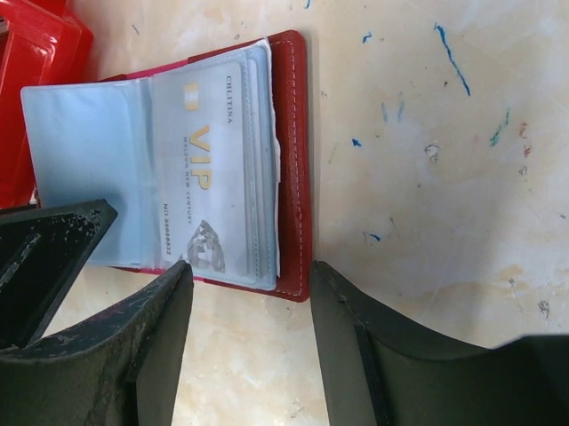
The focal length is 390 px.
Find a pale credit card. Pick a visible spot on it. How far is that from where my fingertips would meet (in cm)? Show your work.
Where the fingertips would meet: at (253, 268), depth ≈ 14.9 cm
Pale credit card: at (198, 142), depth ≈ 16.5 cm
Forward = object depth − fingertip depth = 16.5 − 14.9 = 1.6 cm
Right of the fingertips ≈ -2.4 cm
Down from the fingertips ≈ -5.2 cm
Straight-line distance = √(forward² + right² + down²) = √(1.6² + (-2.4)² + (-5.2)²) = 5.9 cm
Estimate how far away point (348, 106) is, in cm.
13.8
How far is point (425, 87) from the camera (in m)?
0.123
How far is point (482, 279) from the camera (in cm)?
12.1
